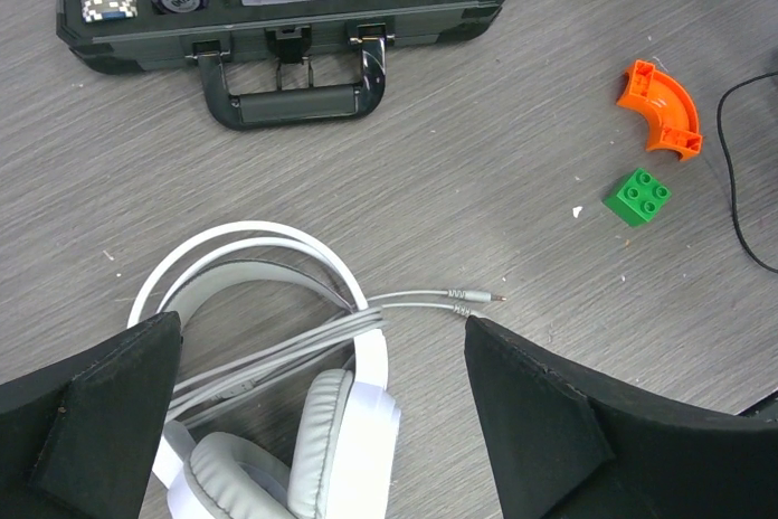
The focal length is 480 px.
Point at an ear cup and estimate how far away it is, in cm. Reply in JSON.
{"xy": [324, 404], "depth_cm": 27.2}
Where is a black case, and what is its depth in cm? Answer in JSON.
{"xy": [209, 37], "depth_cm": 34.9}
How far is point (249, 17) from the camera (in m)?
0.348
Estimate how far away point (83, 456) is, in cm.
8.9
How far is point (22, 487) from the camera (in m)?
0.073
